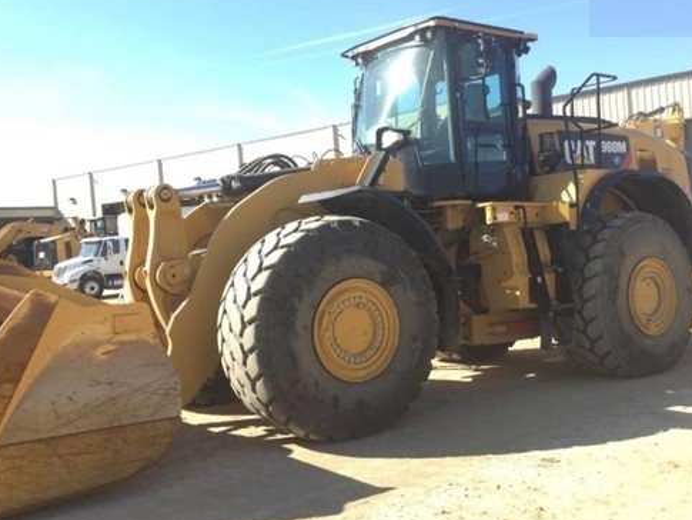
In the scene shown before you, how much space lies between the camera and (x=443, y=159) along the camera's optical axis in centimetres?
643

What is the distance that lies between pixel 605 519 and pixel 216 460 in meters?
2.30

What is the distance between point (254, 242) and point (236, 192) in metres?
0.86

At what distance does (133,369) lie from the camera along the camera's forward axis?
13.2 feet

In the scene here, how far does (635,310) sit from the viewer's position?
659 centimetres

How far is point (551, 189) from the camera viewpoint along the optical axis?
6815mm

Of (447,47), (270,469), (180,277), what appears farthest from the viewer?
(447,47)

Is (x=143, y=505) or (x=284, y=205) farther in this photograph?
(x=284, y=205)

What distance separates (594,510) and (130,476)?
2.33 metres

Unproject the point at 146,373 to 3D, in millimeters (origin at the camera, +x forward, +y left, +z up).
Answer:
(4041, 1044, -593)

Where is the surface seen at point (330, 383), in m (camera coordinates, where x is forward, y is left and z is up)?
(4.83, 0.10, -0.77)

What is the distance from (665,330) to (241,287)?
13.3 ft

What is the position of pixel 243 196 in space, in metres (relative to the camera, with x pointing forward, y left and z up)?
(6.03, 0.80, 0.50)

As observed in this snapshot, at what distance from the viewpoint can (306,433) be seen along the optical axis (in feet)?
15.6

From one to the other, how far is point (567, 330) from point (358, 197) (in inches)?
93.8

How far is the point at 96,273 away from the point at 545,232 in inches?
834

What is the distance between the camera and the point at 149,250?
210 inches

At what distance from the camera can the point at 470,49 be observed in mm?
6423

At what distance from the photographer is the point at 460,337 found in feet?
19.1

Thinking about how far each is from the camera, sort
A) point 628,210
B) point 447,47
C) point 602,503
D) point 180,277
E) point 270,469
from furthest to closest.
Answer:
point 628,210 > point 447,47 > point 180,277 > point 270,469 > point 602,503

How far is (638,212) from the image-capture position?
7.15 m

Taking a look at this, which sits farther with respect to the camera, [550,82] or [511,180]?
[550,82]
